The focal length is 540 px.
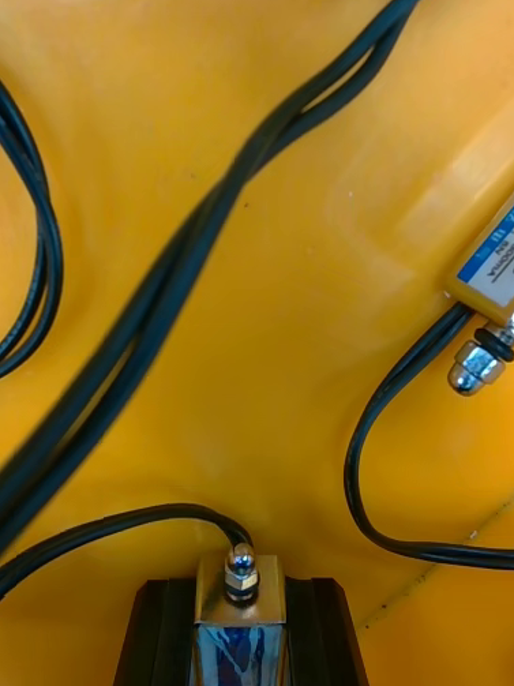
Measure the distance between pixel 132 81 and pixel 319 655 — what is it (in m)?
0.083

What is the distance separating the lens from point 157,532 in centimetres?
9.3

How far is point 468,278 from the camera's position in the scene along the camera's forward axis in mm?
70

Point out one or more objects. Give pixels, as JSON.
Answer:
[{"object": "black cable", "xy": [179, 261]}]

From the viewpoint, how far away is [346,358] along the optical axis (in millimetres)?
81

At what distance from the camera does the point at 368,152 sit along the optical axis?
0.216 ft

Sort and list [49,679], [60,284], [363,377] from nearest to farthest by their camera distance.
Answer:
[60,284] → [363,377] → [49,679]

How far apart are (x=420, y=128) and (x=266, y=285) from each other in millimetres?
27

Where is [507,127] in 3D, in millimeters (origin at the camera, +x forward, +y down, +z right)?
(67, -27, 31)

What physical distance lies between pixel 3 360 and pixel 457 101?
6.4 cm

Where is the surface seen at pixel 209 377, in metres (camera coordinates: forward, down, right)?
(0.079, 0.005, -0.007)

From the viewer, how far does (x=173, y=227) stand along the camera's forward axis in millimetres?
66

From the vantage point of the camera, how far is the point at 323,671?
7.8 cm

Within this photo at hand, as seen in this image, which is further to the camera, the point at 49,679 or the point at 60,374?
the point at 49,679

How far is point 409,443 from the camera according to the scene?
3.68 inches

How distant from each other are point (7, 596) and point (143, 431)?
0.044 m

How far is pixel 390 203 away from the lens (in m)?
0.070
